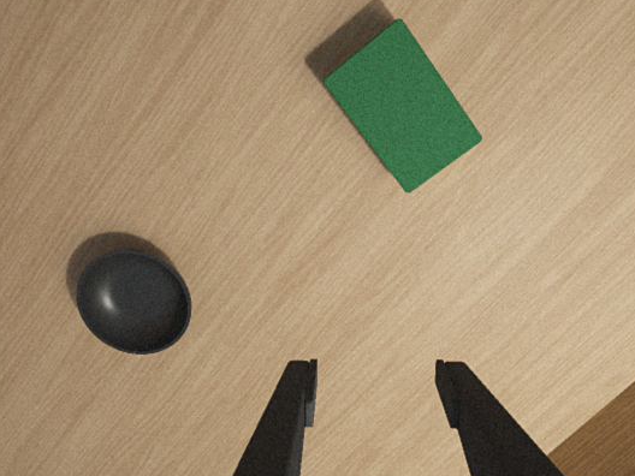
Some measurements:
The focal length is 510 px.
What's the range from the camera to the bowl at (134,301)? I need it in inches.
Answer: The bowl at (134,301) sits 17.7 inches from the camera.
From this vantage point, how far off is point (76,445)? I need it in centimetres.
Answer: From where the picture was taken, point (76,445) is about 51.0 centimetres away.
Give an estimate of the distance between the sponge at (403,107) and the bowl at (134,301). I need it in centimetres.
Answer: The vector from the sponge at (403,107) to the bowl at (134,301) has a length of 28.2 centimetres.
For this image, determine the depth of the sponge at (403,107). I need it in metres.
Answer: The sponge at (403,107) appears at a camera distance of 0.356 metres.
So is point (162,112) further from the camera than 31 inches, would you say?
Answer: No.
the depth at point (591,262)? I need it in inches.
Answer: From where the picture was taken, point (591,262) is about 16.5 inches away.
